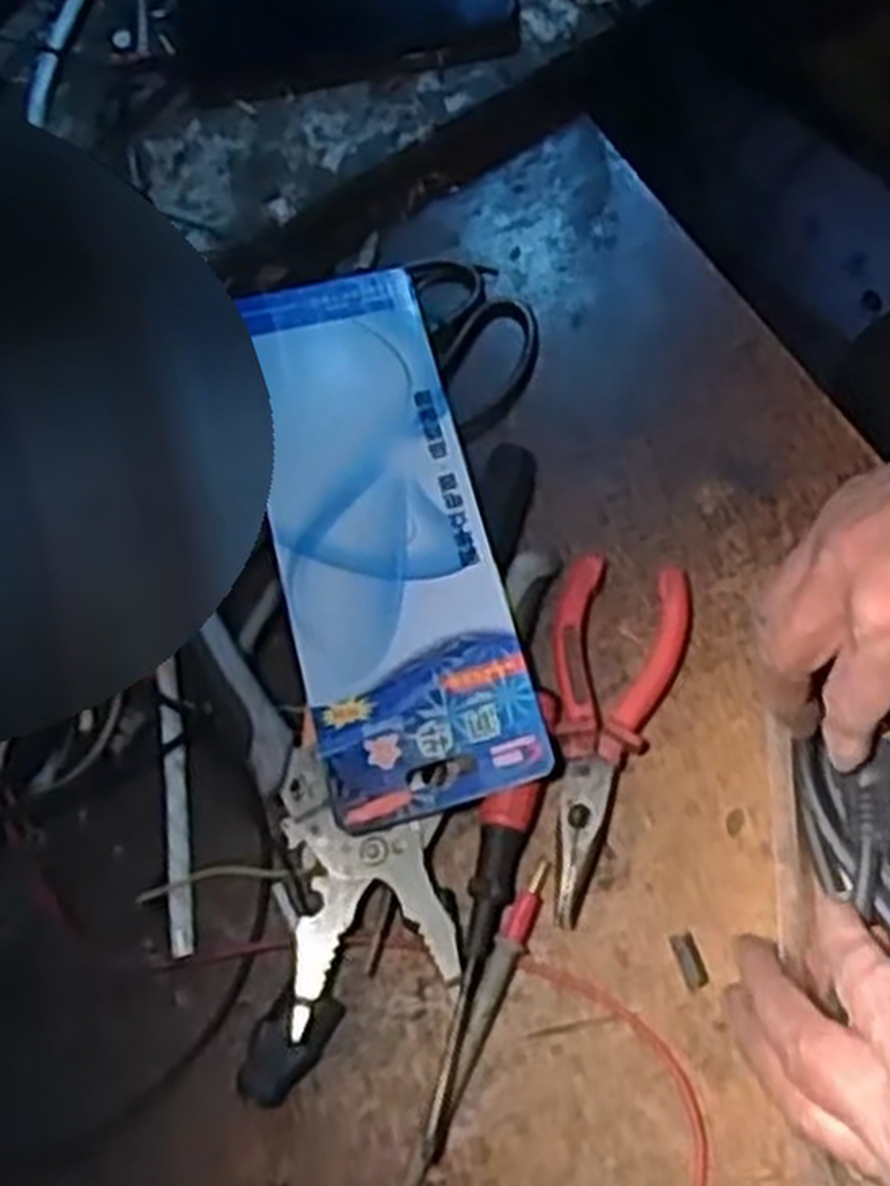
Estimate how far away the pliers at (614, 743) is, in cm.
51.5
